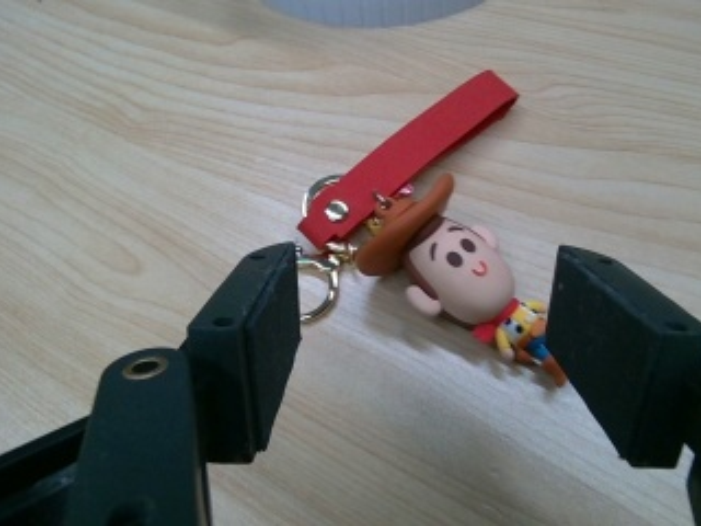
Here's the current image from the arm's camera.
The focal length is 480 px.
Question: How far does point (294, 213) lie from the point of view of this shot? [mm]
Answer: 181

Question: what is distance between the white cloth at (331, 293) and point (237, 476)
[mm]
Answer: Not found

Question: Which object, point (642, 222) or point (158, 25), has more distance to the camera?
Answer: point (158, 25)

